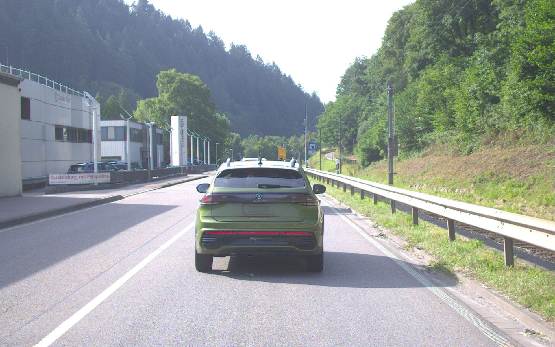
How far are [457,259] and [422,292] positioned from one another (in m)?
2.71

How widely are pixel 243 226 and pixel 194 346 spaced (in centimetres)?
420

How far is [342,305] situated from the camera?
10.4 metres

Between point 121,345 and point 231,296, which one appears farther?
point 231,296

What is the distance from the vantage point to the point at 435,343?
8344mm

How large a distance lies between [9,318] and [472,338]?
4293mm

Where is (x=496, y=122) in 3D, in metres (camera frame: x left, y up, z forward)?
(-14.08, 2.99, 63.11)

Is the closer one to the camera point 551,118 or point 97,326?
point 97,326

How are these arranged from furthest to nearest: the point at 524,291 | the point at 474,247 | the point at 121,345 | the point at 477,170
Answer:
1. the point at 477,170
2. the point at 474,247
3. the point at 524,291
4. the point at 121,345

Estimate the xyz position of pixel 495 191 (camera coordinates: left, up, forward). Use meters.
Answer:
(-9.98, -0.99, 44.97)

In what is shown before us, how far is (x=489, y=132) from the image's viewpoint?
65292 millimetres

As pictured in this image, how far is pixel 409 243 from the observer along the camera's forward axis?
18.0 metres

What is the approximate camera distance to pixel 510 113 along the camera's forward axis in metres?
61.8

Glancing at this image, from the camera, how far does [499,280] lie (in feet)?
37.3

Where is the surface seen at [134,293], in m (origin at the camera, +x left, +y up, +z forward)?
(1.60, -1.38, 11.18)

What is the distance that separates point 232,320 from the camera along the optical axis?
30.6 ft

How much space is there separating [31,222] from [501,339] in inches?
648

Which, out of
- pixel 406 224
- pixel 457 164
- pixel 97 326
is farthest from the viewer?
pixel 457 164

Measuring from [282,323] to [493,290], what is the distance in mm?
3063

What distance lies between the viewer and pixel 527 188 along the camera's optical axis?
1646 inches

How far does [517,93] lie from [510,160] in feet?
18.5

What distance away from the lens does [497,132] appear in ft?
204

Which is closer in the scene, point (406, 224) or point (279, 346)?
point (279, 346)
